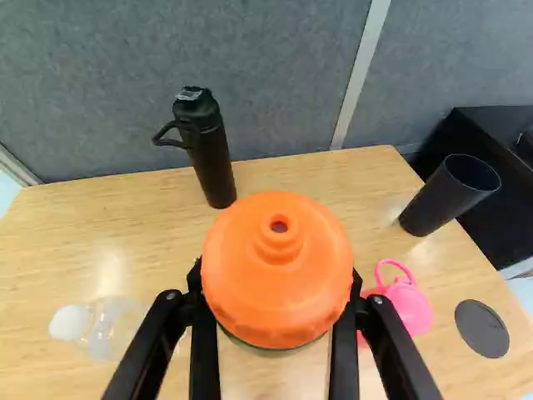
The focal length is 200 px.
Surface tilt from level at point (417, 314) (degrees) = 3
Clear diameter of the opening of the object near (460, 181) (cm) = 8.5
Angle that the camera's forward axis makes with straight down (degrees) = 39
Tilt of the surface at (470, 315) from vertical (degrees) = 89
